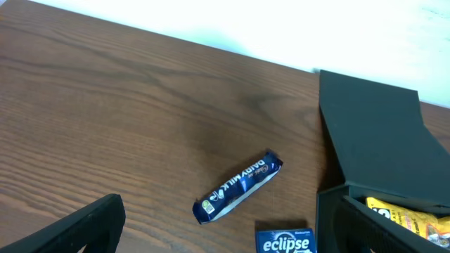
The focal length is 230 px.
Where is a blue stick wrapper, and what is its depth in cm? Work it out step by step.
Pixel: (228, 195)
Edge pixels: (196, 218), (280, 159)
Size in the image = sqrt((280 - 196)**2 + (218 - 159)**2) = 103 px
Physical size ~ 14.7 cm
Depth = focal length * physical size / size in the image = 230 * 14.7 / 103 = 32.8 cm
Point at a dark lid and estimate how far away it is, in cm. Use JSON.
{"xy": [394, 159], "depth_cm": 33.1}
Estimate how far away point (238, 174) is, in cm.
32.7
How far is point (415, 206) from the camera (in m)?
0.29
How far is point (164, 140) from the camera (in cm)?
36.3
